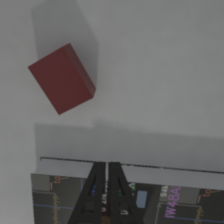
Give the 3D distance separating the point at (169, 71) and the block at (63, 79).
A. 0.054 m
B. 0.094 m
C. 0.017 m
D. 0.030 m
B.

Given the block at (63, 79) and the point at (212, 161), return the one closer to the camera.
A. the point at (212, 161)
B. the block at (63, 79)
B.

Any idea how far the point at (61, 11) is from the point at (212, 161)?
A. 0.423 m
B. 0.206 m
B.

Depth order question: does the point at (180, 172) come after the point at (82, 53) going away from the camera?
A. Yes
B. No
A.

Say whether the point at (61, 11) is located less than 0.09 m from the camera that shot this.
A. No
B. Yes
A.

